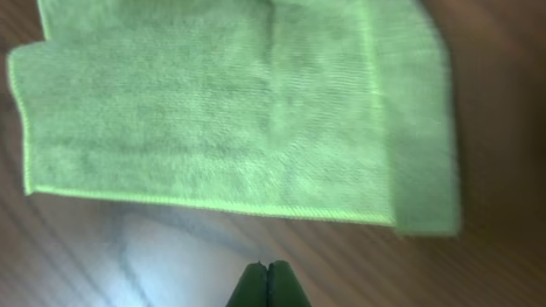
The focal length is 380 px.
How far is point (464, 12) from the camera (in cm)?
22.6
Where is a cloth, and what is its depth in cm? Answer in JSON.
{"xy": [231, 85], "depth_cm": 23.7}
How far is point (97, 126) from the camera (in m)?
0.245
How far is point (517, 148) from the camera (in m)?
0.213
